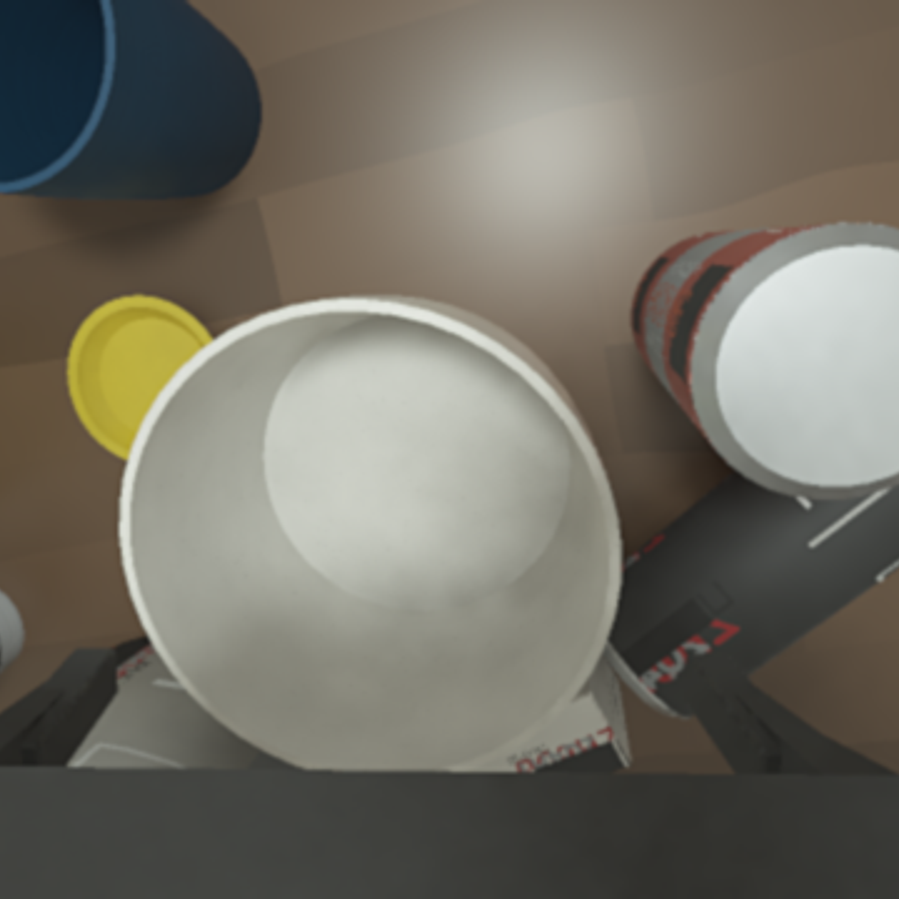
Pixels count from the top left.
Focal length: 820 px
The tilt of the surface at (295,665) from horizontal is 86°.
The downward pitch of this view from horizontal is 74°.
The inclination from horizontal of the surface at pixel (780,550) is 20°.
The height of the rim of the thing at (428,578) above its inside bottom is 9 cm.
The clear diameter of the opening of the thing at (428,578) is 13 cm.
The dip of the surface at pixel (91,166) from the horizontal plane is 90°.
